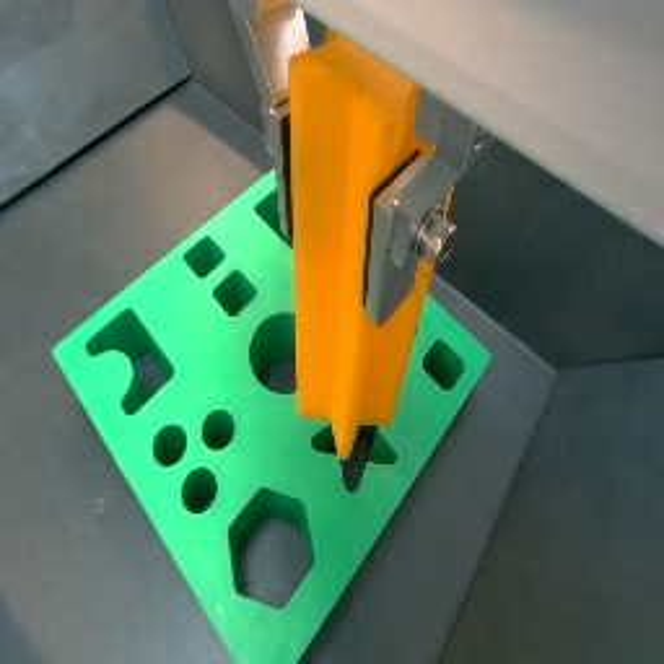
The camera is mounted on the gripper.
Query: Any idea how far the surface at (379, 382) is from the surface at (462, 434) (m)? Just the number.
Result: 0.165
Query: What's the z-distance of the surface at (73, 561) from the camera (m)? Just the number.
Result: 0.273
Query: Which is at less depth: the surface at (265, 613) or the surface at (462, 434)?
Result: surface at (265, 613)
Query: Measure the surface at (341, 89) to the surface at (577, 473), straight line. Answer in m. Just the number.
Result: 0.269
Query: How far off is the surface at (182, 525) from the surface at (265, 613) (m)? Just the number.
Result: 0.063
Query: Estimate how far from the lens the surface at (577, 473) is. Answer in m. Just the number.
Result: 0.281
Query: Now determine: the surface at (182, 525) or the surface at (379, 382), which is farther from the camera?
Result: surface at (182, 525)
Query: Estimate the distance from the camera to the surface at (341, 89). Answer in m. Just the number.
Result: 0.119
